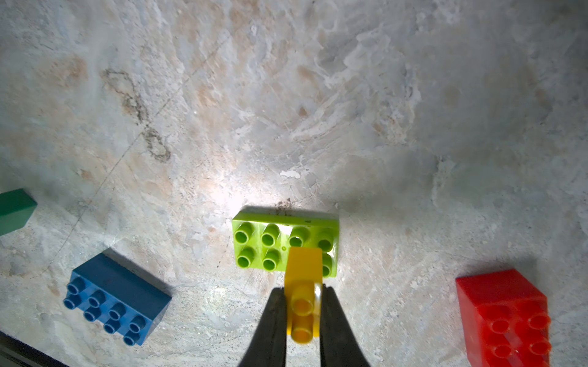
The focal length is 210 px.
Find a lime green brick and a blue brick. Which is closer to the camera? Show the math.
Lime green brick: pixel (266, 235), depth ≈ 11.9 cm
Blue brick: pixel (115, 298), depth ≈ 14.2 cm
Comparison: 11.9 < 14.2
Answer: lime green brick
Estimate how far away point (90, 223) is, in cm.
14.7
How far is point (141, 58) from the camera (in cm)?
10.9
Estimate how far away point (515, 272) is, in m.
0.114
